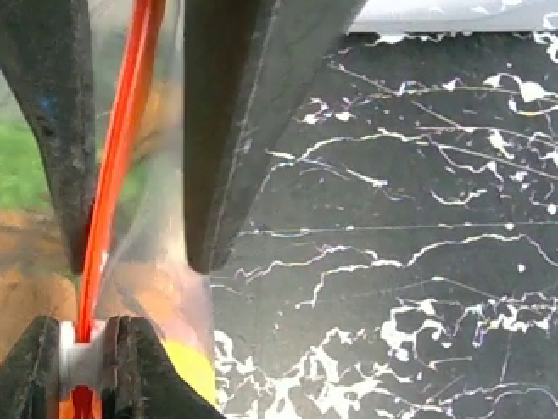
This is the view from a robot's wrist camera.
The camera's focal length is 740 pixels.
- camera distance difference pixel (318,370) vs pixel (187,75) (m): 0.266
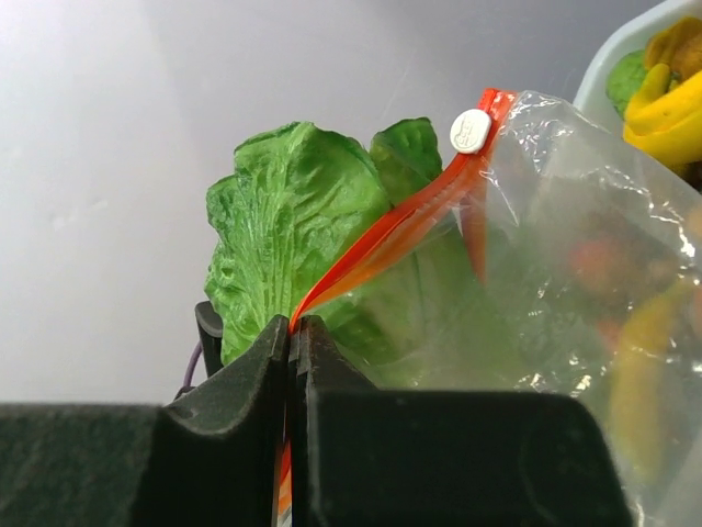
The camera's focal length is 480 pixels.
- camera distance difference pixel (679,73) vs pixel (247,403) (m): 0.321
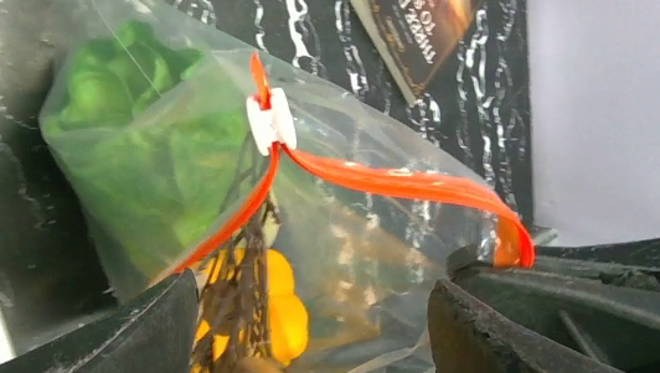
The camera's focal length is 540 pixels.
- camera distance difference pixel (565,55) vs pixel (454,39) (m): 0.135
